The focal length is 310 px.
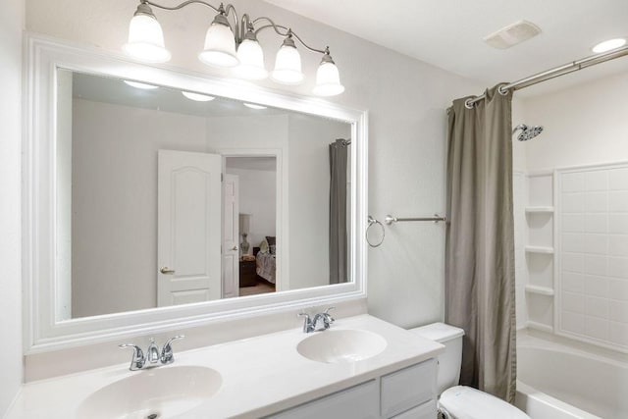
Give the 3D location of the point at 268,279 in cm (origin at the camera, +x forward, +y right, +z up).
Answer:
(148, -22, -33)

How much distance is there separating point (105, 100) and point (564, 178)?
3061 mm

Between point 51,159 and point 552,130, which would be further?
point 552,130

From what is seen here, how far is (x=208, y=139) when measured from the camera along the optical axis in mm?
1360

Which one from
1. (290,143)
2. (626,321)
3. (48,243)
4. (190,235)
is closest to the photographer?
(48,243)

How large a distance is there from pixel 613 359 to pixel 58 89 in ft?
11.5

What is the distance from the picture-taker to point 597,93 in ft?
7.57

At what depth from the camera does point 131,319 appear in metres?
1.15

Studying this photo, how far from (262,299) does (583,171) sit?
256cm

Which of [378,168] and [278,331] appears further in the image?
[378,168]

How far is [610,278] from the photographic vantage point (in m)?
2.22

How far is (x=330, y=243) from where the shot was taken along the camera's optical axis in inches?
67.0

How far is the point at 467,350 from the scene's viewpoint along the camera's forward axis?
1.95 m

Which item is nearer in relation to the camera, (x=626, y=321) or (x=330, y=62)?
(x=330, y=62)

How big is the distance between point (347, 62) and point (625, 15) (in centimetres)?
137

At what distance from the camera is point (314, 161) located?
1653mm

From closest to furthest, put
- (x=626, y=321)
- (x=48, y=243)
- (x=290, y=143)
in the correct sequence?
(x=48, y=243) < (x=290, y=143) < (x=626, y=321)

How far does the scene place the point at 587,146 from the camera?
7.72ft

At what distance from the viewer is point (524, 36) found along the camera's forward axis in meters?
1.71

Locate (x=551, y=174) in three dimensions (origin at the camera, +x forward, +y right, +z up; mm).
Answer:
(2553, 1952, 290)

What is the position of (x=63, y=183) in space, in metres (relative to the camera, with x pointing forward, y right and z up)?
(1.08, -0.87, 0.09)

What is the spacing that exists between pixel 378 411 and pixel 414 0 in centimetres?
175

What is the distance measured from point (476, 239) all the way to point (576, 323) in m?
1.30
